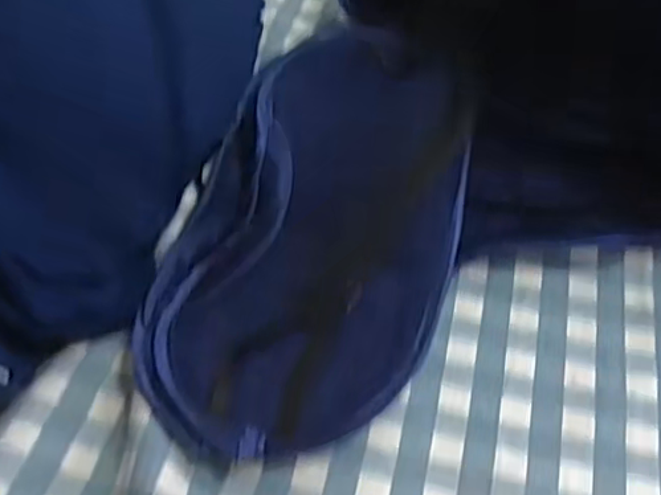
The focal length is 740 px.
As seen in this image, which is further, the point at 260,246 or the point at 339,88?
the point at 339,88

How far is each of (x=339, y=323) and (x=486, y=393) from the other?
5.4 centimetres

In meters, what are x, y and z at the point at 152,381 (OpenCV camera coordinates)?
(-0.056, 0.042, 0.237)

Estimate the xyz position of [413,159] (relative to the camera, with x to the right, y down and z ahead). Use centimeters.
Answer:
(3.1, -3.3, 27.9)

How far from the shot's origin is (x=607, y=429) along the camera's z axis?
0.768ft

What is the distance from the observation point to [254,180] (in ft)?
0.94

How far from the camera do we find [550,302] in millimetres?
266

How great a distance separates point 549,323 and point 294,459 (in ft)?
0.33

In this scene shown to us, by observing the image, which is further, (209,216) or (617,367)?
(209,216)

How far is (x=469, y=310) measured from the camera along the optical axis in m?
0.27

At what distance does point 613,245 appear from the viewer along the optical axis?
278 mm

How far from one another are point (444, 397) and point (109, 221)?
5.20 inches

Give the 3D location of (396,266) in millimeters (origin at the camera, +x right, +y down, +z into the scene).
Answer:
(23, 7, 260)

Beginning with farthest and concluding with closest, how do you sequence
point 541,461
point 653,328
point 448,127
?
point 448,127
point 653,328
point 541,461

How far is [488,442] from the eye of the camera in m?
0.23

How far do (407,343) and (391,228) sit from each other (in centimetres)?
4.5

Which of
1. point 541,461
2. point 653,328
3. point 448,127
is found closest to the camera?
point 541,461

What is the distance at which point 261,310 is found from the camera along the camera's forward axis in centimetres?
25.5

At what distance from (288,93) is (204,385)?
0.414 feet

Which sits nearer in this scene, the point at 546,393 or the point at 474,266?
the point at 546,393

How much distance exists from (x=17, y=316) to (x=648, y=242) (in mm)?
224

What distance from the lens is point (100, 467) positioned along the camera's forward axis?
0.24 m

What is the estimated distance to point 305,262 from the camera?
26.4 centimetres
